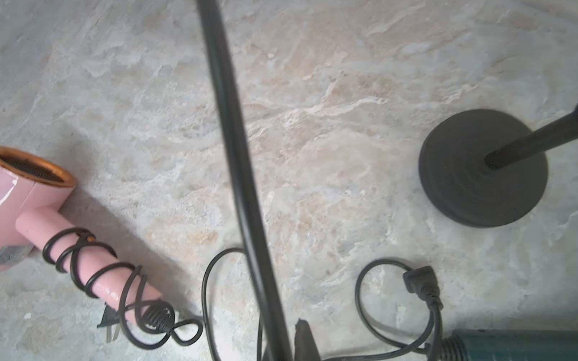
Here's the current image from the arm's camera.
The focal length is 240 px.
Determine whether the surface at (444, 290) is positioned at a distance of less than 34 centimetres from the camera. Yes or no?
Answer: yes
Which object has the greater depth, the surface at (426, 266) or the surface at (284, 136)?
Answer: surface at (284, 136)
camera to the surface at (507, 207) distance pls
Answer in centimeters. Number only.
Answer: 23.5
Looking at this photo, what's the depth of the surface at (522, 213) (centimeters)? Number only.
Answer: 23.3
Would you say the surface at (406, 279) sits under 20 centimetres away from the camera? Yes or no?
Answer: no
